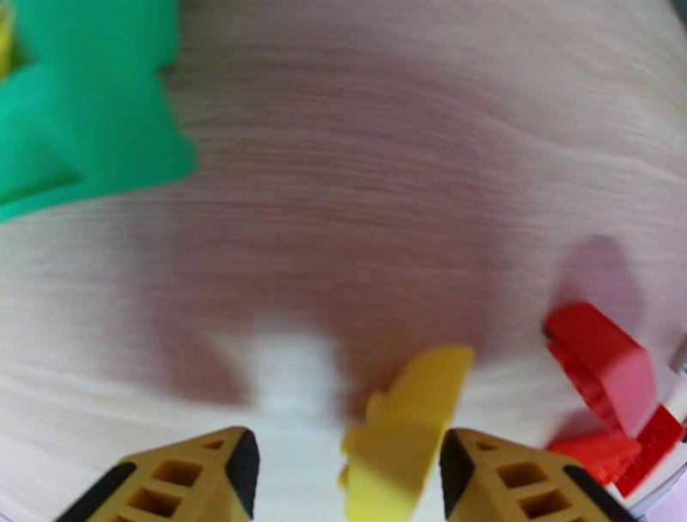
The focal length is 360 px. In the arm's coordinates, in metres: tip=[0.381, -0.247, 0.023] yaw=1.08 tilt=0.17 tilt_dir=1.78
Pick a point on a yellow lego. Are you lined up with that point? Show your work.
Yellow lego: pixel (403, 429)
Spot straight below the gripper: (354, 445)
Offset right in the picture ≈ 0.011 m
Offset up in the picture ≈ 0.011 m
Picture right, in the arm's axes = (cos(yaw), sin(yaw)) = (cos(1.08), sin(1.08)) = (0.471, 0.882)
Picture up, in the arm's axes = (-sin(yaw), cos(yaw)) = (-0.882, 0.471)
Move = offset right × picture right + offset up × picture up = 0.011 × (0.471, 0.882) + 0.011 × (-0.882, 0.471) = (-0.005, 0.015) m
Target = tip + move = (0.381, -0.247) + (-0.005, 0.015) = (0.376, -0.232) m
Length of the move = √((-0.005)² + 0.015²) = 0.016 m
Lined up (within 0.02 m)? 0.016 < 0.02, so yes
